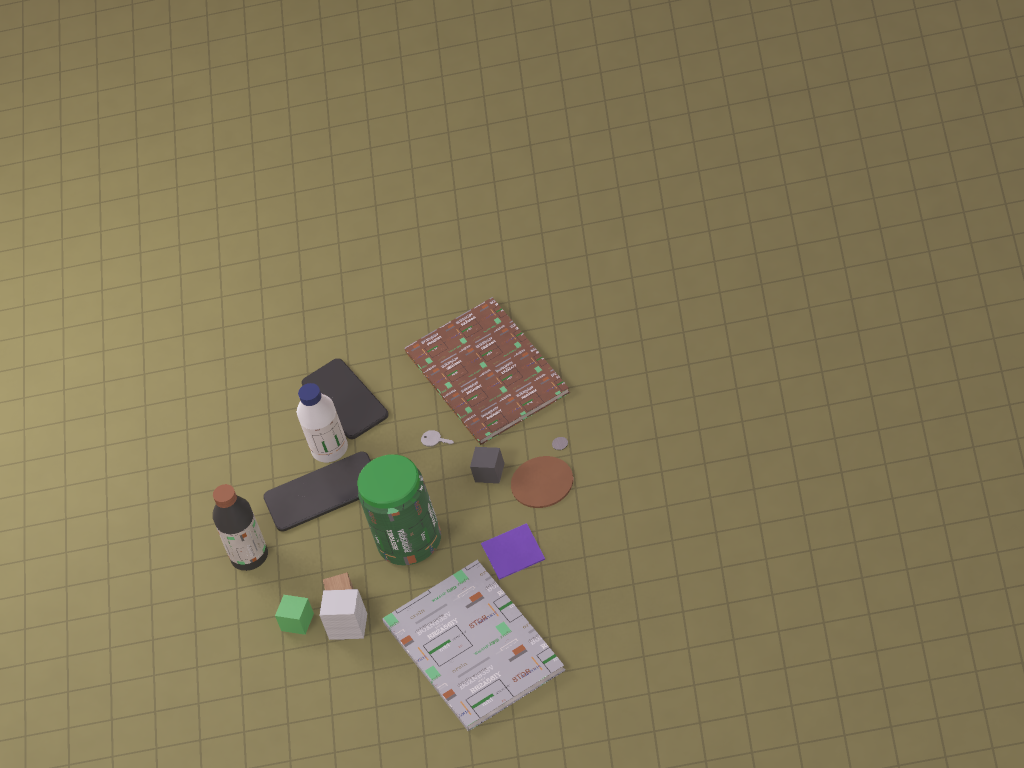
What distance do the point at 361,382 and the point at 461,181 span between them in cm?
39.5

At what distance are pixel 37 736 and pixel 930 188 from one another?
1.474 meters

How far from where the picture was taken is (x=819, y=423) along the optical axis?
489.0cm

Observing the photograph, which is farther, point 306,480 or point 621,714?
point 306,480

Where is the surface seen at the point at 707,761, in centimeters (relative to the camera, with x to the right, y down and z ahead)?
(24.9, 48.0, 457.8)

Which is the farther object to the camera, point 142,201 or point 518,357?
point 142,201

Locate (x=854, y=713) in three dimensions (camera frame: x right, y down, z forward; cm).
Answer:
(43.6, 42.0, 458.2)

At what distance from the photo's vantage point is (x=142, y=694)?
4818 mm

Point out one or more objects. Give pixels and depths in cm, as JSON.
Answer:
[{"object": "phone", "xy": [348, 398], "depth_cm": 506.9}, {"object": "book", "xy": [473, 645], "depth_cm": 475.0}]

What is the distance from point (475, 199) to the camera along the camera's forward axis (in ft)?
17.315

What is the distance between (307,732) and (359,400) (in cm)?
55.2

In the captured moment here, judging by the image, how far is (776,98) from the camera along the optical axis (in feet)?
17.358

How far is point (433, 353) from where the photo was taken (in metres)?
5.089

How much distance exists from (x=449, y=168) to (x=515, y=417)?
0.510m

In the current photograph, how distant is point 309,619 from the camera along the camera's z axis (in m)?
4.837

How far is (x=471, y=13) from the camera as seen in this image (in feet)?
18.136

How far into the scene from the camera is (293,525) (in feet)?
16.225
